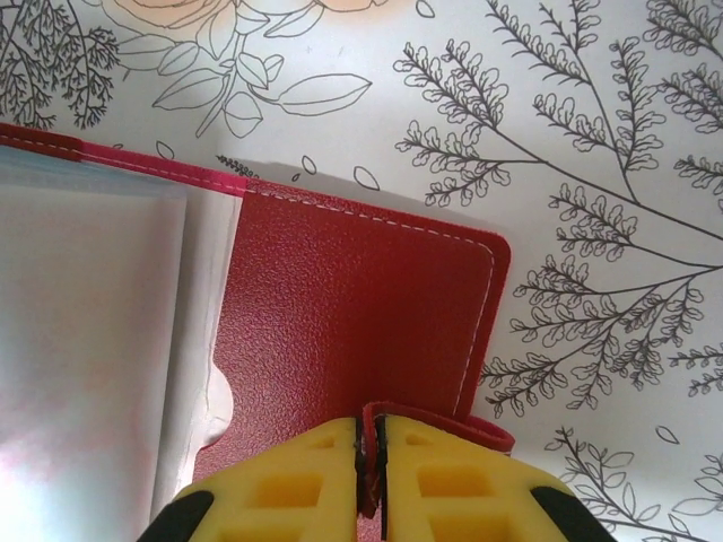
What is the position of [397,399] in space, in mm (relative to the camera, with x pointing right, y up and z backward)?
(7, -29, -99)

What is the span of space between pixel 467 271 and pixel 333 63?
0.175 ft

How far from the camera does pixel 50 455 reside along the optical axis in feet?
0.322

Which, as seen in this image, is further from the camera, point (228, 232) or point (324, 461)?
point (228, 232)

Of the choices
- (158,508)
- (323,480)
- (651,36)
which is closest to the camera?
(323,480)

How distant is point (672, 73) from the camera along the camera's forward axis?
87 millimetres

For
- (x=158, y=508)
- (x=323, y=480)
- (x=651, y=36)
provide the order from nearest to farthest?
(x=323, y=480), (x=651, y=36), (x=158, y=508)

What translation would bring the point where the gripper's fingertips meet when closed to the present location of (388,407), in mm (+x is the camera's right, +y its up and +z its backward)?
(4, 5, -5)

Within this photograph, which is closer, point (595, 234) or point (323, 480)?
point (323, 480)

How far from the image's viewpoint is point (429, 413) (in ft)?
0.323

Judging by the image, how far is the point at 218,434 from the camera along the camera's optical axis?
4.18 inches

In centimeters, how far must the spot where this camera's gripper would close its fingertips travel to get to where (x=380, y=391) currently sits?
1.1

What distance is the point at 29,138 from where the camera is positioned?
10.4 cm

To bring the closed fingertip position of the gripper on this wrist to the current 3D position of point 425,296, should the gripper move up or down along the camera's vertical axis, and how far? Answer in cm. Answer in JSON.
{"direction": "up", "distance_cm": 3.0}

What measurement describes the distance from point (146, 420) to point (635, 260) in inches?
4.50

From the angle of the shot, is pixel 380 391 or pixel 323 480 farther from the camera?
pixel 380 391

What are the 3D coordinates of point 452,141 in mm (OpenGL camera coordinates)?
(19, 28, -94)

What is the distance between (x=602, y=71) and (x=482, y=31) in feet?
0.084

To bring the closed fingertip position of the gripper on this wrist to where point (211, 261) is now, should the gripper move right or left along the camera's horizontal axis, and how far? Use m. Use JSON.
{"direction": "left", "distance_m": 0.036}

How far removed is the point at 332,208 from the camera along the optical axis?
0.315 ft

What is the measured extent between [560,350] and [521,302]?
0.046 ft

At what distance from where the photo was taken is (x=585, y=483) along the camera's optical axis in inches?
3.93

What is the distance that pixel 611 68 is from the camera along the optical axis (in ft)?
0.290

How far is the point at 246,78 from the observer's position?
0.321 feet

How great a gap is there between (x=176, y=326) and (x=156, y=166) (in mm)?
37

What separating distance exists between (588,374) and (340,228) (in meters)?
0.063

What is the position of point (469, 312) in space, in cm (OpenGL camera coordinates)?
(2.3, -0.9, -9.6)
